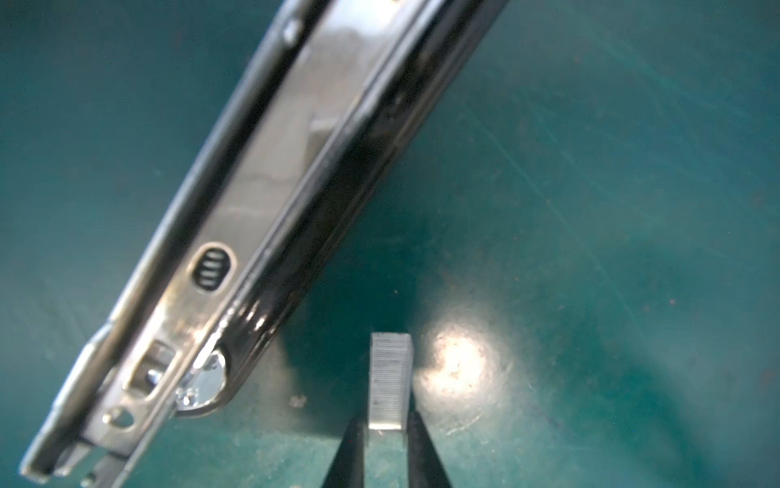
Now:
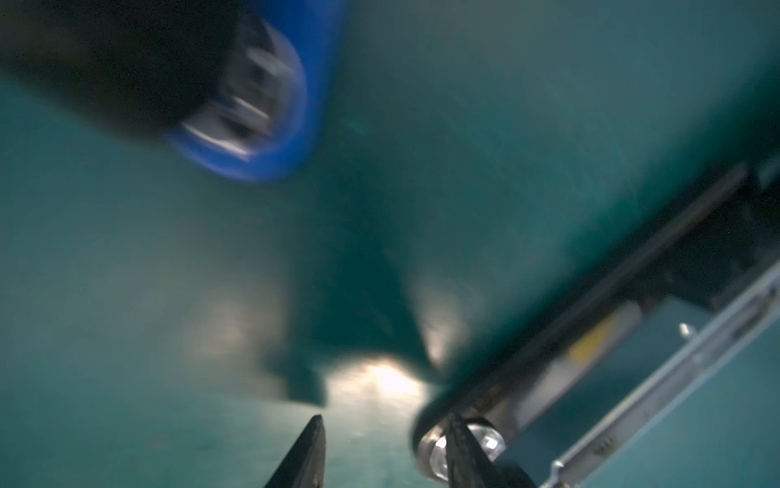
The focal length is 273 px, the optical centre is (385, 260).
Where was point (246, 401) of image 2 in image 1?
out of view
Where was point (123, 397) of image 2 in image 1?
out of view
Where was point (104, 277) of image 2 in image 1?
out of view
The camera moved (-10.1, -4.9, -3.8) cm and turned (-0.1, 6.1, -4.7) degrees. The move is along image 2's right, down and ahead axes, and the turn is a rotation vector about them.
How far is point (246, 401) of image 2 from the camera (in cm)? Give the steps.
Match in image 1: out of view, so can't triangulate
Depth ≈ 10.1 cm
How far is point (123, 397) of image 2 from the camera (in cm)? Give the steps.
Match in image 1: out of view, so can't triangulate
Depth ≈ 9.4 cm
